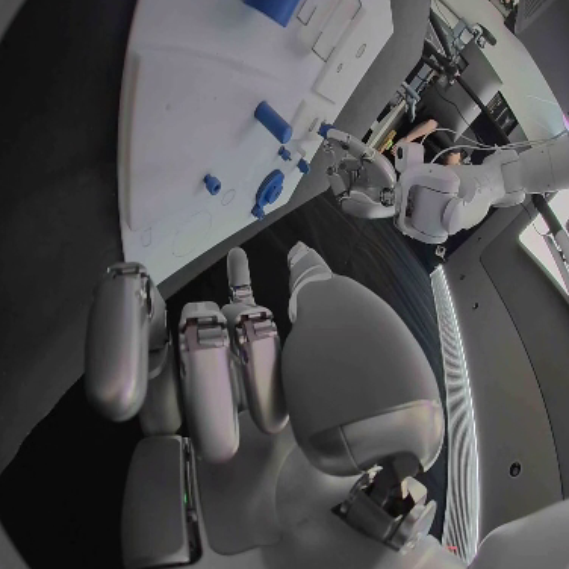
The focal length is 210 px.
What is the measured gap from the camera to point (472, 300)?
1.57 m

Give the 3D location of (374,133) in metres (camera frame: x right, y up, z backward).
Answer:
(0.761, 1.038, -1.457)

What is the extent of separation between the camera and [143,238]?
0.549 ft

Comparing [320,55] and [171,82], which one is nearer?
[171,82]

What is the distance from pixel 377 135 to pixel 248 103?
178.1cm

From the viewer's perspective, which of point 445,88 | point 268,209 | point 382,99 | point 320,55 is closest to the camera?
point 320,55

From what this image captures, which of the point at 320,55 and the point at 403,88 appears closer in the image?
the point at 320,55

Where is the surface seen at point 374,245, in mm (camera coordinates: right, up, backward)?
(859, 296, -1816)

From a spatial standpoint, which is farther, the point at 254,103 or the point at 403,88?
the point at 403,88

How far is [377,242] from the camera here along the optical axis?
1.89 meters

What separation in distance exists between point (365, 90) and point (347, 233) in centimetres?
128.7

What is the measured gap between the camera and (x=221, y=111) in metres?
0.13

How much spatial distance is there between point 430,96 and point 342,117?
143.8 centimetres

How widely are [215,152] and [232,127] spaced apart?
22mm

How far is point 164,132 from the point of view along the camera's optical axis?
10.5 cm

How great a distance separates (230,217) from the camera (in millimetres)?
300

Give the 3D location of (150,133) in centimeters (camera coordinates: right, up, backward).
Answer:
(-8.3, 7.3, -9.7)

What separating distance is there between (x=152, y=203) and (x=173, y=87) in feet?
0.24

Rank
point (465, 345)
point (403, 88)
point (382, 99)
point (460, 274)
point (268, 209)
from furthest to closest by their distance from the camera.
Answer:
point (460, 274) > point (465, 345) > point (403, 88) > point (382, 99) > point (268, 209)

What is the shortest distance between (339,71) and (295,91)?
8.5cm

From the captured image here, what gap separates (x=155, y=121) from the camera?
0.309ft

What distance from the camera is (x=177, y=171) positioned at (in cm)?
13.8

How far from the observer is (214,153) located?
0.16 meters
